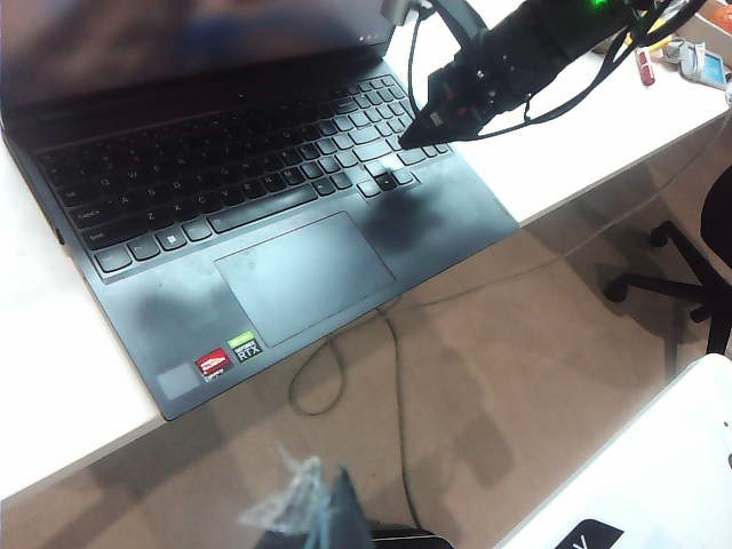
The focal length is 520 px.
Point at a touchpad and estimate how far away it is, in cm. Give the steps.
Position in the image: (295, 279)
Edge pixels: (285, 233), (328, 315)
Apparent size = sqrt((328 - 285)^2 + (315 - 233)^2) = 93 px
Actual size ≈ 7.4 cm
Distance from the camera = focal length * actual size / apparent size = 520 * 7.4 / 93 = 41.4 cm
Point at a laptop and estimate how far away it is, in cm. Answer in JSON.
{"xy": [204, 148], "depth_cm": 41.5}
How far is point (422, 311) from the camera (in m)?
1.359
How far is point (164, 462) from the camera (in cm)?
97.2
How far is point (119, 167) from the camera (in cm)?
37.9
